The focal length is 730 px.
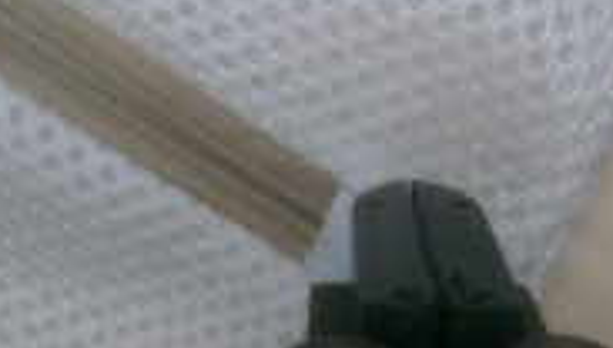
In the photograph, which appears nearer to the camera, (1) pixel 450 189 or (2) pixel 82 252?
(1) pixel 450 189

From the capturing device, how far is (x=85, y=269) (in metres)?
0.121

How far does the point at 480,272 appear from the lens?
7.4 cm

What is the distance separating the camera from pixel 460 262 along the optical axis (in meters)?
0.076

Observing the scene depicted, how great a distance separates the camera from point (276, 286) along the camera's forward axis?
100 millimetres

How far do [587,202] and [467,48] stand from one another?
0.098ft

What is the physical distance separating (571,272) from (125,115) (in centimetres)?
7.4

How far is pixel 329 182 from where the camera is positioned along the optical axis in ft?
0.327

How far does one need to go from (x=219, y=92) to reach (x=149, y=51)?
17 millimetres

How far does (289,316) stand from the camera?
0.325 ft

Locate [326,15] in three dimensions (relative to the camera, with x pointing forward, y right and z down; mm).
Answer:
(112, 3, -24)

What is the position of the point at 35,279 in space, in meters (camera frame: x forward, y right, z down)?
(0.123, -0.045, 0.018)

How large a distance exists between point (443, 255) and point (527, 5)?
0.163 ft

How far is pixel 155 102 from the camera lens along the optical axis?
4.66 inches

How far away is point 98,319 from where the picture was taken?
0.121 meters

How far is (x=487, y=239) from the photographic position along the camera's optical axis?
0.080m

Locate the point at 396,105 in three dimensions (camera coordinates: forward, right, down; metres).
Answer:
(0.098, 0.012, -0.009)

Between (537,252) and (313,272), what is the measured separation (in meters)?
0.033

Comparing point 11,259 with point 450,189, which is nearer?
point 450,189
